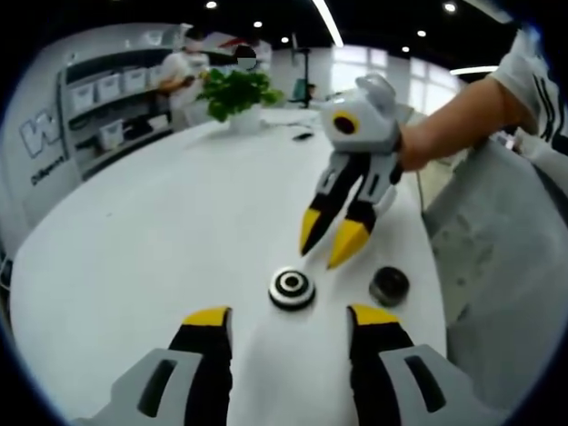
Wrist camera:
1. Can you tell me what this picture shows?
A fisheye view of a white table with two small round objects on it, a gripper's yellow-tipped fingers at the bottom edge and a second, similar gripper reaching in from the right.
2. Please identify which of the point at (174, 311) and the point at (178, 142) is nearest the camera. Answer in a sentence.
Between the point at (174, 311) and the point at (178, 142), the one closer to the camera is the point at (174, 311).
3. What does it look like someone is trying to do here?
Picking up small round objects
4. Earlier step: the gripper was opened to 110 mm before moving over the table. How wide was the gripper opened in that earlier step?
It was opened to 110 mm.
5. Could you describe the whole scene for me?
A long white table in a bright indoor room holds two small round objects and a leafy green plant in a pot. A person's arm at the right holds a grey and black gripper with yellow tips over the table, while another gripper's fingers show at the bottom. In the background there are shelves with bins on the left, people near the far end, and windows.
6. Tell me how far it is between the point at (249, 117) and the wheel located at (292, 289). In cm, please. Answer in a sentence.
The estimated distance from the wheel located at (292, 289) to the point at (249, 117) is 74.0 centimeters.
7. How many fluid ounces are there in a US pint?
16 fluid ounces
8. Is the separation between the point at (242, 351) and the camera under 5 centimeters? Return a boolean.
False
